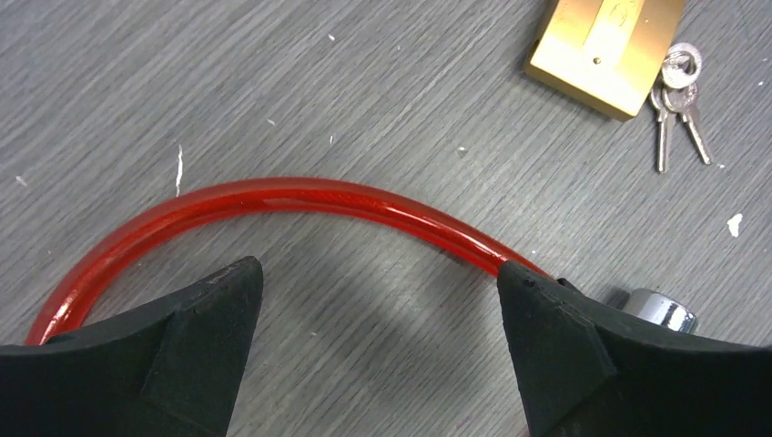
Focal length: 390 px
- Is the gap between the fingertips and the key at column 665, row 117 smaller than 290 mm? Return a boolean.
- True
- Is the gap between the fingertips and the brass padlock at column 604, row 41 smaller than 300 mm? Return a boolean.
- True
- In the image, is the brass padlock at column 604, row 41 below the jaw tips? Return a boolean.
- False
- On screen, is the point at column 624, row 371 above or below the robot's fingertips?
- Below
